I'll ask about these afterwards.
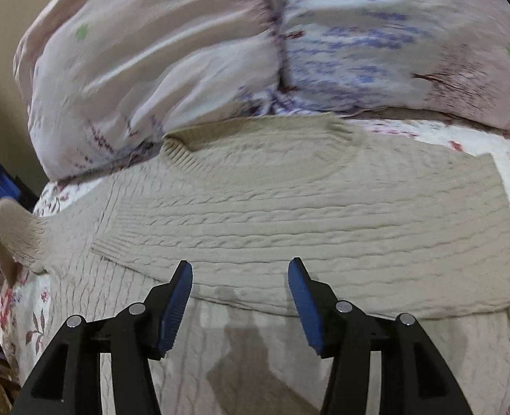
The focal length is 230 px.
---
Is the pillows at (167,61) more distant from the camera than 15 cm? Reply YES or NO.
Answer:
YES
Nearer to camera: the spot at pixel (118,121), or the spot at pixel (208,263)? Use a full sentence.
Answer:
Depth-wise, of the spot at pixel (118,121) and the spot at pixel (208,263), the nearer is the spot at pixel (208,263).
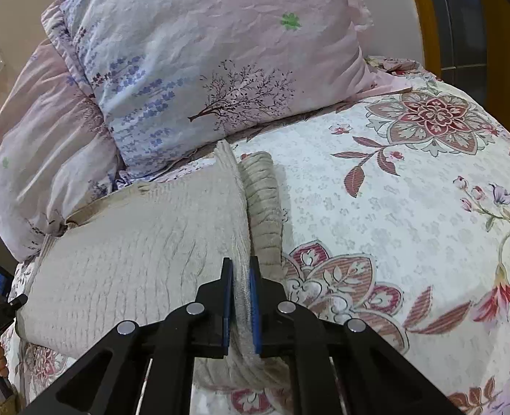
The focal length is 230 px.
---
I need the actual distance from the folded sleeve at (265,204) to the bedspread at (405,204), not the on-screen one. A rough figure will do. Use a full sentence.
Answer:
The segment joining the folded sleeve at (265,204) and the bedspread at (405,204) has a length of 12 cm.
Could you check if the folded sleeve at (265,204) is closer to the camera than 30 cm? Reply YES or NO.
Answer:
YES
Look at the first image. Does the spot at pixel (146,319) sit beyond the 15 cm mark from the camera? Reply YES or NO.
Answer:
NO
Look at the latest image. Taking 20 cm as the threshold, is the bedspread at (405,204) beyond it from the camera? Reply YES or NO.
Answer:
NO
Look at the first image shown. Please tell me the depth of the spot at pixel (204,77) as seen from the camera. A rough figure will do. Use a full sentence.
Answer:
The spot at pixel (204,77) lies at roughly 21 cm from the camera.
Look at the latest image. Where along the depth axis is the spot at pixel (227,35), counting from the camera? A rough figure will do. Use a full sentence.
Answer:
The distance from the camera to the spot at pixel (227,35) is 20 cm.
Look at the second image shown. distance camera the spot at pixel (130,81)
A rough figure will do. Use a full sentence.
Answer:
The distance between the lens and the spot at pixel (130,81) is 23 cm.
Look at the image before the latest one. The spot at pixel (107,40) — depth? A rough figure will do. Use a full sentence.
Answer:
Judging by eye, the spot at pixel (107,40) is 16 cm from the camera.
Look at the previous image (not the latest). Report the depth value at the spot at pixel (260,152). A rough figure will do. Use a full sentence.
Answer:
The z-distance from the camera to the spot at pixel (260,152) is 24 cm.
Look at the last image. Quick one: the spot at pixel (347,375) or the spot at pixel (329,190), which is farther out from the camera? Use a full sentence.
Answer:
Given the spot at pixel (329,190) and the spot at pixel (347,375), the farther one from the lens is the spot at pixel (329,190).
